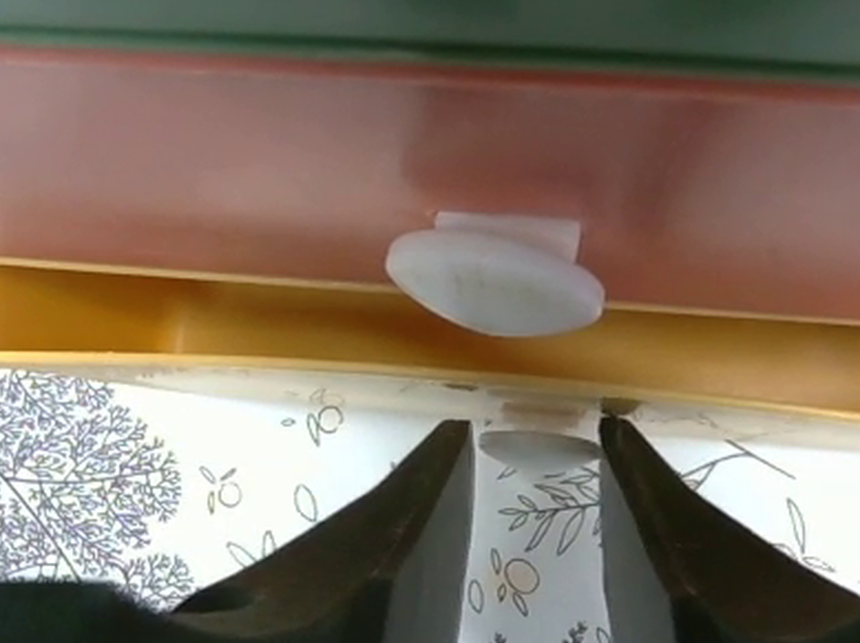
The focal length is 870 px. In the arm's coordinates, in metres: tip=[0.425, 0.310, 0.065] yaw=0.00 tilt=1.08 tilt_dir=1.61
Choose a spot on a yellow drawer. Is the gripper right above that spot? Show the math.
Yellow drawer: pixel (40, 317)
Spot straight below the gripper: (549, 455)
Error right in the picture ~ -0.087 m
Error up in the picture ~ 0.021 m
Picture right, in the arm's axes = (cos(yaw), sin(yaw)) = (cos(0.00), sin(0.00)) = (1.000, 0.000)
Picture up, in the arm's axes = (-sin(yaw), cos(yaw)) = (0.000, 1.000)
Move = error right * picture right + error up * picture up = -0.087 * (1.000, 0.000) + 0.021 * (0.000, 1.000) = (-0.087, 0.021) m
Goal = tip + move = (0.425, 0.310) + (-0.087, 0.021) = (0.338, 0.331) m
Length of the move = sqrt((-0.087)**2 + 0.021**2) = 0.089 m
Lined up (within 0.02 m)? 0.089 >= 0.02, so no
